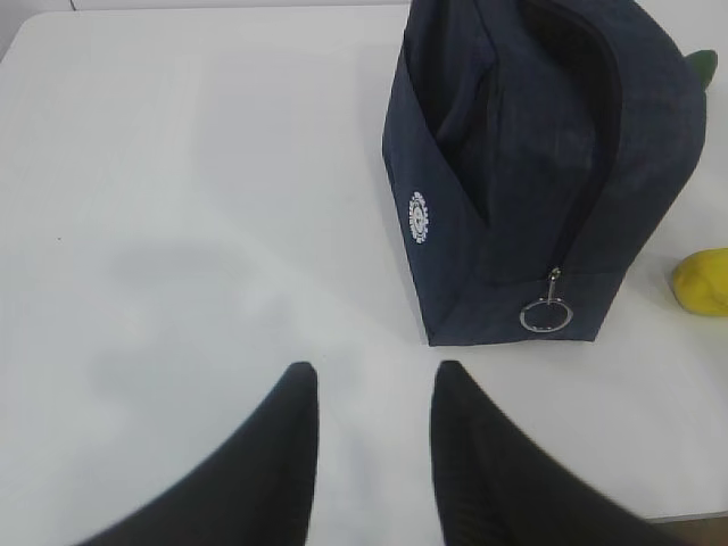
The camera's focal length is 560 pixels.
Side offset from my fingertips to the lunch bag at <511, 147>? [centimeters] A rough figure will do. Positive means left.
-6
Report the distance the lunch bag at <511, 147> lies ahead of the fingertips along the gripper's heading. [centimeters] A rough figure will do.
16
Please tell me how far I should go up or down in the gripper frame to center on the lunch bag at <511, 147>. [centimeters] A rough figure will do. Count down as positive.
-3
